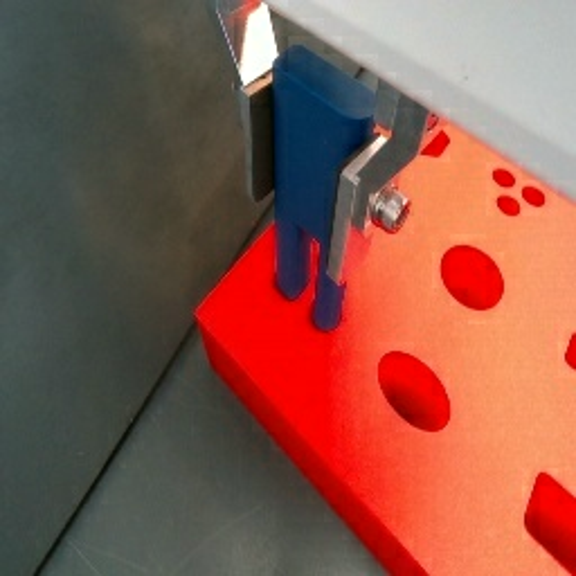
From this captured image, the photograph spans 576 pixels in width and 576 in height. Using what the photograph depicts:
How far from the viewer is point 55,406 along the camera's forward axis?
0.186m

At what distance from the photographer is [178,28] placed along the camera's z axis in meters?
0.240

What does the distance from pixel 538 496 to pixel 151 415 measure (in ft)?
0.689

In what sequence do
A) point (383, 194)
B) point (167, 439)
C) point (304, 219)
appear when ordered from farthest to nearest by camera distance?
point (167, 439), point (304, 219), point (383, 194)

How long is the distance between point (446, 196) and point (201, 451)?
0.645ft

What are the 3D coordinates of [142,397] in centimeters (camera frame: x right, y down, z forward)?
(-8.5, 4.9, 21.7)

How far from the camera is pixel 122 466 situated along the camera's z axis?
0.676 feet

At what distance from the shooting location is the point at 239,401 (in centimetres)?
22.3

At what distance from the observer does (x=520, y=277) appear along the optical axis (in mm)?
201

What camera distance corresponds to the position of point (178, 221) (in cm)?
23.6

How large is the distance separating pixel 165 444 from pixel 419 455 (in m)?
0.144

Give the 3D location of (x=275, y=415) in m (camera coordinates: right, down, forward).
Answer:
(-0.003, 0.048, 0.180)

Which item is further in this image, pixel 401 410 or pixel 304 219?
pixel 401 410

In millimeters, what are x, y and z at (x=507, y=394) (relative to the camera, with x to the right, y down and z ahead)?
(111, 39, 171)

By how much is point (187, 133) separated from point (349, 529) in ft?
0.695

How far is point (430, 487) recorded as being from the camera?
0.154 m

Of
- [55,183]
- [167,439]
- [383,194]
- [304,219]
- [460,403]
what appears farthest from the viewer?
[167,439]

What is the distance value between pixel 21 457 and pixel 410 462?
7.50 inches

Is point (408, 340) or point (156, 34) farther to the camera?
point (156, 34)

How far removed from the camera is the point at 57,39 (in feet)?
0.634

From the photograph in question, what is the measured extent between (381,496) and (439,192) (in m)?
0.153

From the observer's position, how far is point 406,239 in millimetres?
214

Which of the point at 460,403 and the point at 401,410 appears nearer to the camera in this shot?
the point at 460,403
